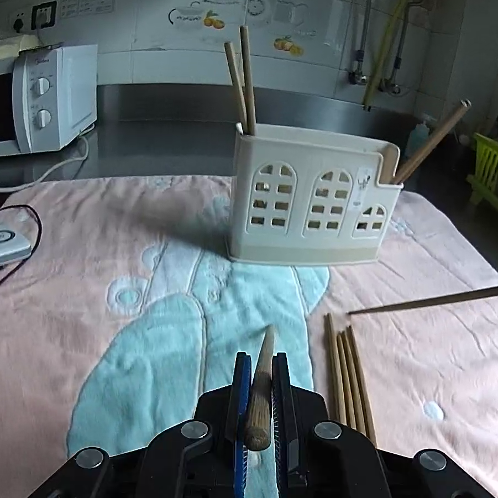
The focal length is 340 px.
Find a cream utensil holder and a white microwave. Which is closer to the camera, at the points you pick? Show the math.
Cream utensil holder: pixel (309, 207), depth ≈ 35.4 cm
White microwave: pixel (5, 106), depth ≈ 53.0 cm
Comparison: 35.4 < 53.0
Closer: cream utensil holder
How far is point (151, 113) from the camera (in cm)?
93.8
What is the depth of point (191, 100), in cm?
94.5
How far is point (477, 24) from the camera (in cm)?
73.6
